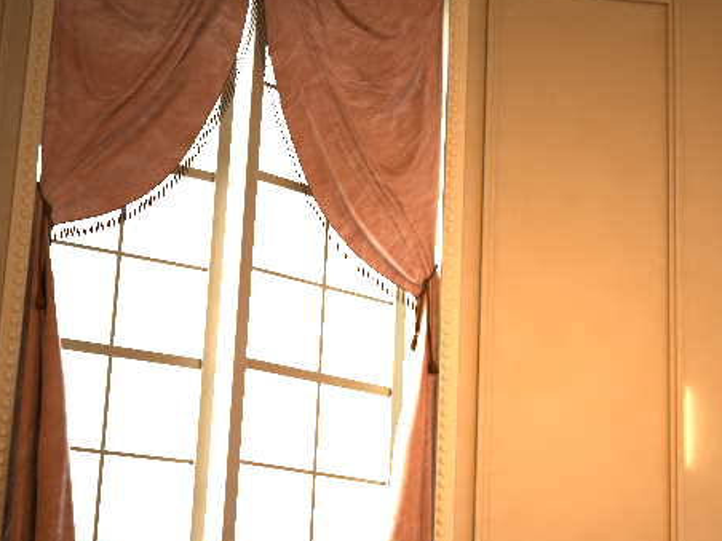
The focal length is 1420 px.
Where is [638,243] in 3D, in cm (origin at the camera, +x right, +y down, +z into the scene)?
(95, -10, 481)

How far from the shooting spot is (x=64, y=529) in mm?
3816

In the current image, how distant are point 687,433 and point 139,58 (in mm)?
2098

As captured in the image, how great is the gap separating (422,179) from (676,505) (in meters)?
1.37

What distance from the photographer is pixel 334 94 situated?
475 cm

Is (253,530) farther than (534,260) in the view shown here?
No

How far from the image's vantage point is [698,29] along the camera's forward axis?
506cm

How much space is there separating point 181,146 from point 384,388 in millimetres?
1026

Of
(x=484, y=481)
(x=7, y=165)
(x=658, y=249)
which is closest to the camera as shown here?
(x=7, y=165)

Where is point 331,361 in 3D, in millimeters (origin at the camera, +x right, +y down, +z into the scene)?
(-95, 298, 4653)

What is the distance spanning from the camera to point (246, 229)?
4559mm

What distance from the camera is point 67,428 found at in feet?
12.8

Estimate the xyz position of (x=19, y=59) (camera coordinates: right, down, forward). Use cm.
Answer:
(-95, -59, 422)

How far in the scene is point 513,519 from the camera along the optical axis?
4.47 metres

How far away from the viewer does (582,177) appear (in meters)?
4.87

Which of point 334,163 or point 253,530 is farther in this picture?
point 334,163

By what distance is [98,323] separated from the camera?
4.40 metres

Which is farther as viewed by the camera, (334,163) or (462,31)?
(462,31)

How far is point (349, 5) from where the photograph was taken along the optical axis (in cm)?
483

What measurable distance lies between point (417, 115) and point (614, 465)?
1335 millimetres

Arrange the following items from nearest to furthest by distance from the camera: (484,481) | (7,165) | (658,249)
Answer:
(7,165) → (484,481) → (658,249)

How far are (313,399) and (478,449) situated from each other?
1.81 feet

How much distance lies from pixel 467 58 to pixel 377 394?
120 centimetres
